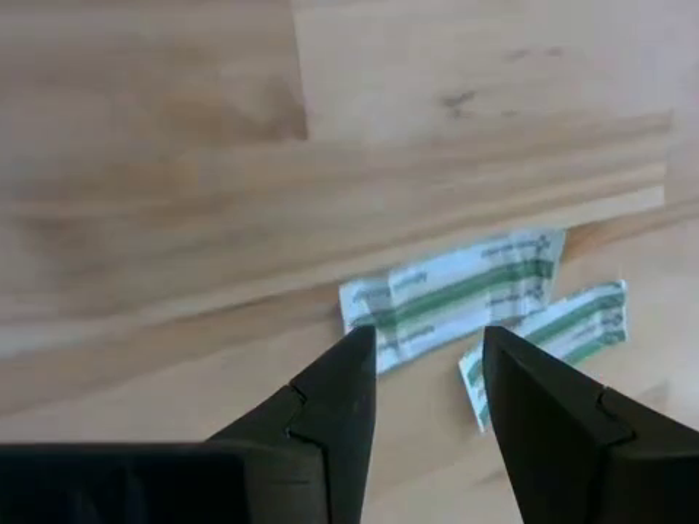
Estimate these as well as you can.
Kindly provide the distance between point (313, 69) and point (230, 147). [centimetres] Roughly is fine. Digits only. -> 3
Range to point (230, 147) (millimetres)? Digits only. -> 130
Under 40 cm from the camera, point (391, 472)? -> Yes.
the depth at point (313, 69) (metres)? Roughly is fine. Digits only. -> 0.13
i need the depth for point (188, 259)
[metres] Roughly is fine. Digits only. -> 0.13
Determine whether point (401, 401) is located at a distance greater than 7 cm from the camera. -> Yes.
